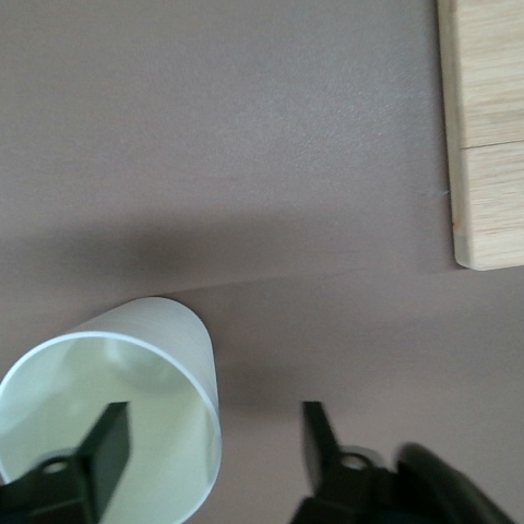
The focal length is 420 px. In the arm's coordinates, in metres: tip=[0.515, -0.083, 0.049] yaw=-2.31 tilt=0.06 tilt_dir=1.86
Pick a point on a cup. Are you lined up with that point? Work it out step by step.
Cup: pixel (96, 357)
Spot straight below the gripper: (212, 417)
Gap right in the picture ~ -0.058 m
Gap up in the picture ~ 0.010 m
Picture right, in the arm's axes = (cos(yaw), sin(yaw)) = (cos(-2.31), sin(-2.31)) = (-0.674, -0.739)
Picture up, in the arm's axes = (-sin(yaw), cos(yaw)) = (0.739, -0.674)
Move = gap right * picture right + gap up * picture up = -0.058 * (-0.674, -0.739) + 0.010 * (0.739, -0.674) = (0.046, 0.036) m
Goal = tip + move = (0.515, -0.083) + (0.046, 0.036) = (0.561, -0.047) m
Distance to move = sqrt(0.046**2 + 0.036**2) = 0.058 m
Lined up (within 0.02 m)? 0.058 >= 0.02, so no
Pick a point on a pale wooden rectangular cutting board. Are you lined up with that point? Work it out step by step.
Pale wooden rectangular cutting board: pixel (513, 54)
Spot straight below the gripper: (212, 417)
Gap right in the picture ~ 0.125 m
Gap up in the picture ~ 0.142 m
Picture right, in the arm's axes = (cos(yaw), sin(yaw)) = (cos(-2.31), sin(-2.31)) = (-0.674, -0.739)
Picture up, in the arm's axes = (-sin(yaw), cos(yaw)) = (0.739, -0.674)
Move = gap right * picture right + gap up * picture up = 0.125 * (-0.674, -0.739) + 0.142 * (0.739, -0.674) = (0.021, -0.188) m
Goal = tip + move = (0.515, -0.083) + (0.021, -0.188) = (0.536, -0.271) m
Distance to move = sqrt(0.021**2 + (-0.188)**2) = 0.189 m
Lined up (within 0.02 m)? 0.189 >= 0.02, so no
